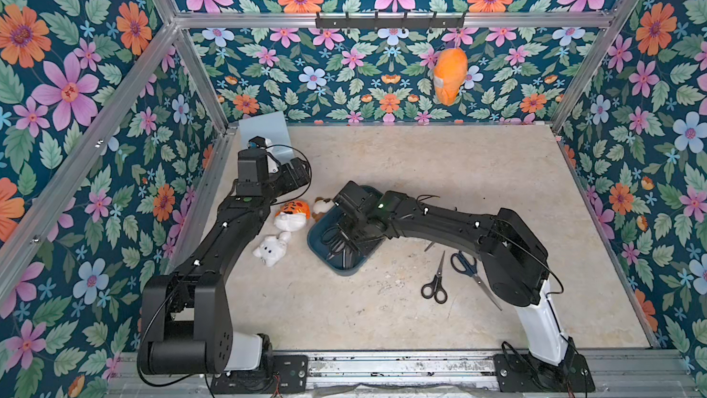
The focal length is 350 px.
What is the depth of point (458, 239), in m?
0.560
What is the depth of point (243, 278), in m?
0.889
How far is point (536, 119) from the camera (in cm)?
125.8
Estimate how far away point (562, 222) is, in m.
0.992
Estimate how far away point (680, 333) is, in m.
0.778
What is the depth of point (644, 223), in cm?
88.6
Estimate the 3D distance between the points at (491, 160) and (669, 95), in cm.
46.6
